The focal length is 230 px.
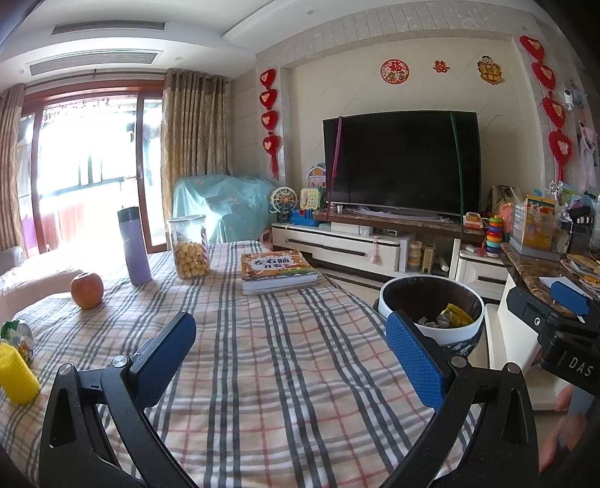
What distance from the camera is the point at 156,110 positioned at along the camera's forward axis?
2236 millimetres

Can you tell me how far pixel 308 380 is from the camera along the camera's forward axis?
236 millimetres

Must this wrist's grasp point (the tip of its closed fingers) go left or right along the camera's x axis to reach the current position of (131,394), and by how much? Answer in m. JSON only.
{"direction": "left", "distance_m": 0.046}

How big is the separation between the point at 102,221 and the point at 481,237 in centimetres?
450.9

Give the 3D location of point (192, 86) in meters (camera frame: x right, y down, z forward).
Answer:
(-1.167, -1.954, 2.137)

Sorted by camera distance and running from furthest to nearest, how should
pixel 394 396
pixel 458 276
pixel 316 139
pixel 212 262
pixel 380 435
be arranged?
pixel 316 139 > pixel 458 276 > pixel 212 262 > pixel 394 396 > pixel 380 435

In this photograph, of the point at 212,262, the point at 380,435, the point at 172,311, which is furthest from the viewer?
the point at 212,262

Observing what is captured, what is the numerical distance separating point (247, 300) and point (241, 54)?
281.0 cm

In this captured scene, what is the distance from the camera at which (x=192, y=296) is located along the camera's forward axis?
0.451 m

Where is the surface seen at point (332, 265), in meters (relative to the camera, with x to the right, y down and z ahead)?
(0.337, 0.140, 1.778)

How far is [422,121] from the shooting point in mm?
1181

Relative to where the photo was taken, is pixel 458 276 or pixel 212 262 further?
pixel 458 276

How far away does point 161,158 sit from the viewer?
2131 millimetres

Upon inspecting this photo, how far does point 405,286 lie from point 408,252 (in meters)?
1.087

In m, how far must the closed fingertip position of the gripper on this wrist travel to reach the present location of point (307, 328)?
0.220

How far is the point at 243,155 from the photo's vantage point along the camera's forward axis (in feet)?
8.893

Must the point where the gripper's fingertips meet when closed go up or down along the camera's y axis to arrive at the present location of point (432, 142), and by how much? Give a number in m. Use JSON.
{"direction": "up", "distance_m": 0.711}

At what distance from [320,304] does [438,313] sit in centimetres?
27.0

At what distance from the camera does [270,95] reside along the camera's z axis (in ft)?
6.653

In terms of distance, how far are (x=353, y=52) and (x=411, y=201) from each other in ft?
4.827

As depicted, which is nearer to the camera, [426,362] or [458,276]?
[426,362]

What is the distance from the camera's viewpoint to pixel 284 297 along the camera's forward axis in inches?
16.57

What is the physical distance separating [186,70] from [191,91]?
30.6 cm

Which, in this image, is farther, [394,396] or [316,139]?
[316,139]

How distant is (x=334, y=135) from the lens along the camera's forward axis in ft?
5.409

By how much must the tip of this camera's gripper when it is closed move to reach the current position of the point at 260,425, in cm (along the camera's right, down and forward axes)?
(-2.8, 14.2, 4.8)

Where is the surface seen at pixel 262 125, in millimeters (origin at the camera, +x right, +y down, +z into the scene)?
(-281, -1295, 2224)
